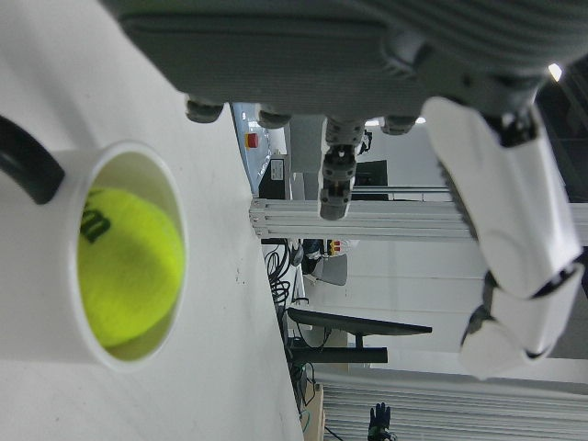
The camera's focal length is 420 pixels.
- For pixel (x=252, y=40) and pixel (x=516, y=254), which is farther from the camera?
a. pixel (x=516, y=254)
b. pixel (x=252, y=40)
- a
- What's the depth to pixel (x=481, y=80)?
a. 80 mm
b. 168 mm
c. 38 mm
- a
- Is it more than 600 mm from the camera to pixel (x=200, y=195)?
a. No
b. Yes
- a
